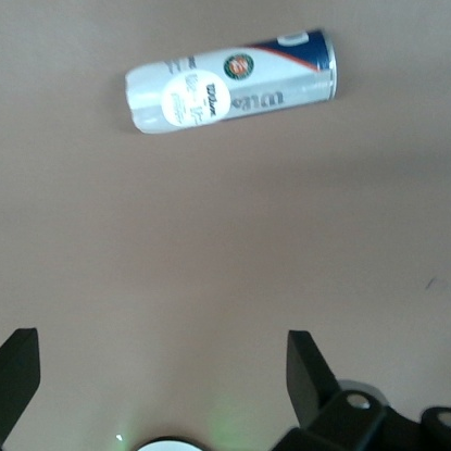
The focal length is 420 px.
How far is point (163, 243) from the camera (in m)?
0.56
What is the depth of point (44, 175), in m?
0.54
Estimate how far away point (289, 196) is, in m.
0.53
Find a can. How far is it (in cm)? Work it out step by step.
Location: (280, 72)
Endpoints: (129, 103), (334, 61)
Size in pixels = sqrt((334 - 129)^2 + (103 - 61)^2) = 209 px
Physical size: about 20.9 cm
Distance from the camera = focal length * physical size / size in pixels = 420 * 20.9 / 209 = 42.0 cm
